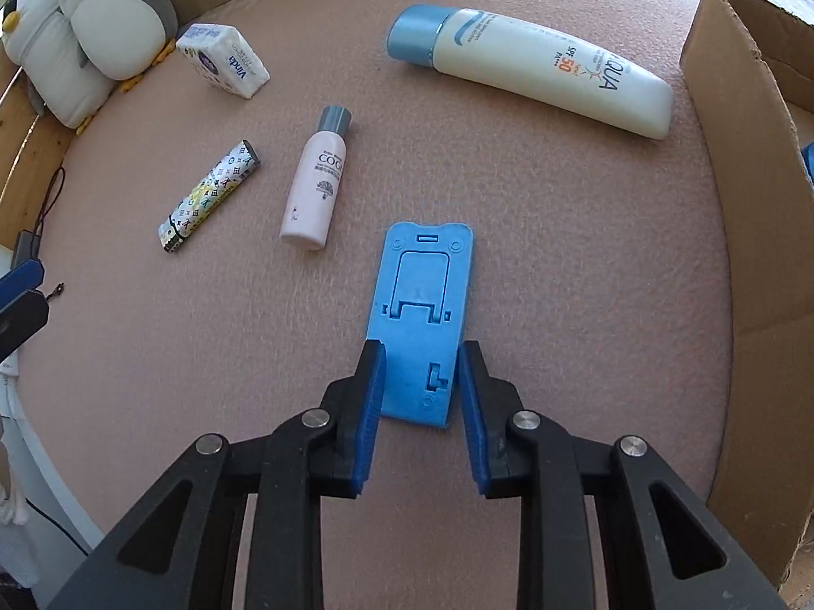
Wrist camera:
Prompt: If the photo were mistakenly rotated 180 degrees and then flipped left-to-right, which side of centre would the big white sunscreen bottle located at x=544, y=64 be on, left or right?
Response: right

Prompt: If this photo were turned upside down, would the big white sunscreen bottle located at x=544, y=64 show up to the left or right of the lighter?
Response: left

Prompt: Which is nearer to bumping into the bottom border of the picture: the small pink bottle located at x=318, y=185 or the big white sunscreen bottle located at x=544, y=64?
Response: the small pink bottle

